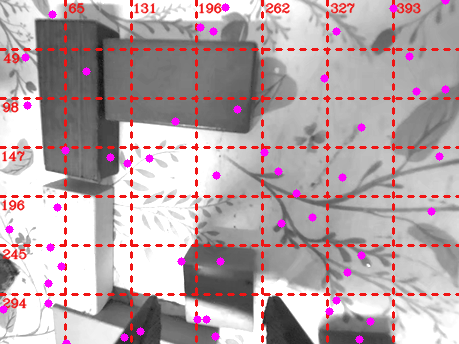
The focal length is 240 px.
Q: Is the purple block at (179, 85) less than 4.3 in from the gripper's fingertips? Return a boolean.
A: true
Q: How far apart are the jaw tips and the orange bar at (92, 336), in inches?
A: 3.0 in
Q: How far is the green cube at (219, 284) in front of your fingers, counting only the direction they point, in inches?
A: 0.3 in
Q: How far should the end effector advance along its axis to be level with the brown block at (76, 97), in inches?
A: 1.5 in
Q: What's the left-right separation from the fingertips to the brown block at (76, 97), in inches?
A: left: 2.3 in
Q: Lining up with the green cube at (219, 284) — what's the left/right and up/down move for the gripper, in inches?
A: right: 0.0 in; up: 0.2 in
